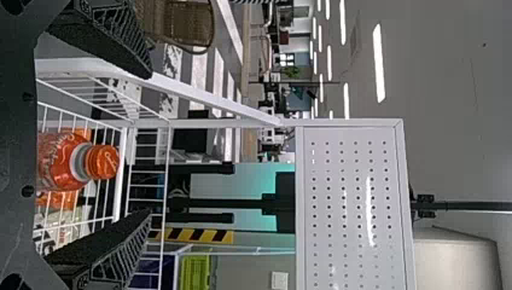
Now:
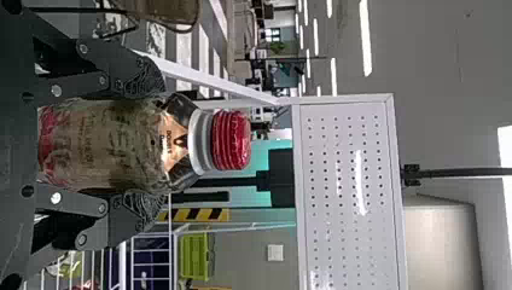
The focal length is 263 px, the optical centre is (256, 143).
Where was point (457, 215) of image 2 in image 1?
[477, 251]
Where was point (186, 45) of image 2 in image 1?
[201, 66]
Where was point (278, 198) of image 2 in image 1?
[283, 223]
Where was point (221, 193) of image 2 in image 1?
[226, 215]
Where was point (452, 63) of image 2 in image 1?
[468, 92]
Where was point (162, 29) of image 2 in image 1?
[179, 51]
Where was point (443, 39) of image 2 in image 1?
[458, 67]
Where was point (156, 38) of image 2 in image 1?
[173, 59]
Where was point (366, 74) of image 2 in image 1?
[379, 100]
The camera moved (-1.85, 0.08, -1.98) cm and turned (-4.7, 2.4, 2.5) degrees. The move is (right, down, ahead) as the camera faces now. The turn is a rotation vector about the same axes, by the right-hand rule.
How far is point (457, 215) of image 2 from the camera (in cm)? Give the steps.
In image 1: (477, 251)
Lens distortion: small
With the camera's turn undone = (477, 251) rotated by (4.7, -2.4, -2.5) degrees = (457, 215)
Disparity in x = 457 - 457 = 0 px, too small to triangulate
Depth ≈ 196.1 cm
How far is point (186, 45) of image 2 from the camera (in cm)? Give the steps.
In image 1: (201, 66)
Lens distortion: small
With the camera's turn undone = (201, 66) rotated by (4.7, -2.4, -2.5) degrees = (184, 44)
Disparity in x = 184 - 186 = -2 px, too small to triangulate
Depth ≈ 360.3 cm
